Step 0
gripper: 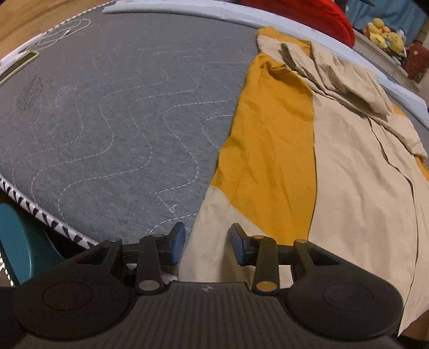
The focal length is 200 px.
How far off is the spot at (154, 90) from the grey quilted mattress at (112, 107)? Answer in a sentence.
The 3D distance between the grey quilted mattress at (112, 107) and the spot at (154, 90) comes to 7.9 centimetres.

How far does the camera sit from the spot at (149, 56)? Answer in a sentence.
Along the camera's viewing axis, the spot at (149, 56) is 37.3 centimetres out.

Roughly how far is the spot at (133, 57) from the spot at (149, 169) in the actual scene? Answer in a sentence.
From the spot at (133, 57) to the spot at (149, 169) it is 31.7 centimetres.

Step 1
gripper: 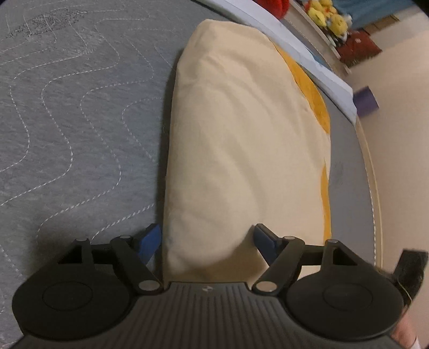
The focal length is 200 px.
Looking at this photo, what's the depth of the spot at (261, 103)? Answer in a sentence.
The distance from the camera to the spot at (261, 103) is 21.1 centimetres.

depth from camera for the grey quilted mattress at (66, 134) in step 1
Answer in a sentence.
The distance from the camera to the grey quilted mattress at (66, 134) in step 1 is 15.9 centimetres.

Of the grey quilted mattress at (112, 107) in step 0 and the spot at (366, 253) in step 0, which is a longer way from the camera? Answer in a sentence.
In terms of distance to the camera, between the grey quilted mattress at (112, 107) in step 0 and the spot at (366, 253) in step 0 the larger belongs to the grey quilted mattress at (112, 107) in step 0.

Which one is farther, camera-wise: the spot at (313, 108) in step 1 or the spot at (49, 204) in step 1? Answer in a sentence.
Of the spot at (313, 108) in step 1 and the spot at (49, 204) in step 1, the more remote from the camera is the spot at (313, 108) in step 1.

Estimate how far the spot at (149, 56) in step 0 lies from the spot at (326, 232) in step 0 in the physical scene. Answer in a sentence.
Measured in 3D, the distance from the spot at (326, 232) in step 0 to the spot at (149, 56) in step 0 is 47.6 centimetres.

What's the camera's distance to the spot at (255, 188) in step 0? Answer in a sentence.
The estimated depth of the spot at (255, 188) in step 0 from the camera is 21.8 centimetres.

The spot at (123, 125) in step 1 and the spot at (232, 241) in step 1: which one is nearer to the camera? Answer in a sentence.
In the depth comparison of the spot at (123, 125) in step 1 and the spot at (232, 241) in step 1, the closer one is the spot at (232, 241) in step 1.

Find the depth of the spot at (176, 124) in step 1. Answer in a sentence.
The distance from the camera to the spot at (176, 124) in step 1 comes out to 18.0 centimetres.

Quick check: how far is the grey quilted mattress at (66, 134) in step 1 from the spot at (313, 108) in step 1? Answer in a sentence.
Between the grey quilted mattress at (66, 134) in step 1 and the spot at (313, 108) in step 1, the distance is 36.2 centimetres.

